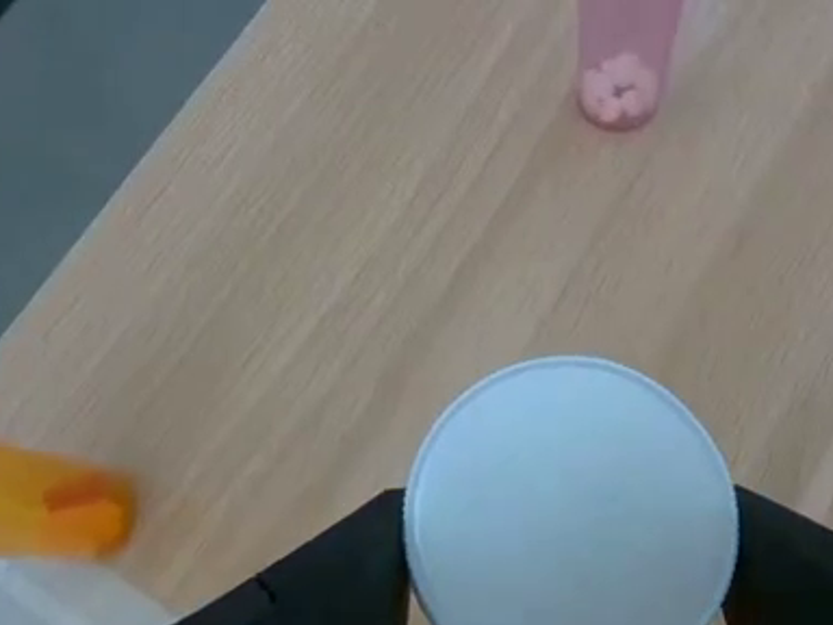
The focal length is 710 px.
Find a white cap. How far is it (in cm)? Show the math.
Pixel: (571, 508)
Edge pixels: (406, 525), (736, 525)
Apparent span = 736 - 406 = 330 px
Physical span: about 4.5 cm
Distance = focal length * physical span / apparent span = 710 * 4.5 / 330 = 9.7 cm
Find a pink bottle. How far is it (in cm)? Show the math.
Pixel: (610, 44)
Edge pixels: (580, 65), (669, 65)
Apparent span = 669 - 580 = 89 px
Physical span: about 2.3 cm
Distance = focal length * physical span / apparent span = 710 * 2.3 / 89 = 18.3 cm
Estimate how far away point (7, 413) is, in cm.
18.6
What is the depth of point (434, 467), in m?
0.099
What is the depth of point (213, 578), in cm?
17.2
